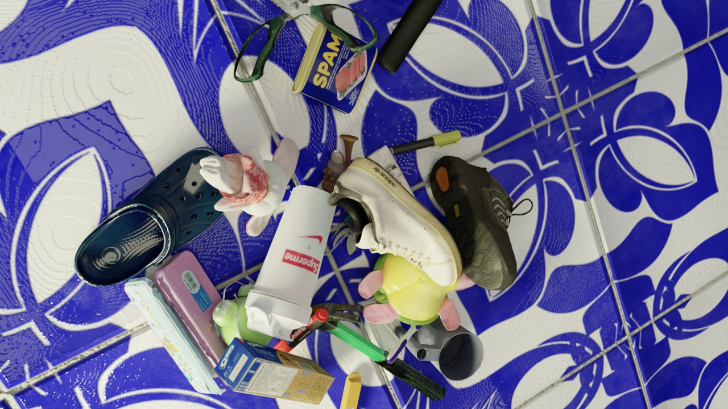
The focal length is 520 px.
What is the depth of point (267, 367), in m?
0.752
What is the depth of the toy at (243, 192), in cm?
72.3
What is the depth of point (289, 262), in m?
0.718
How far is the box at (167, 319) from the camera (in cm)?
78.3
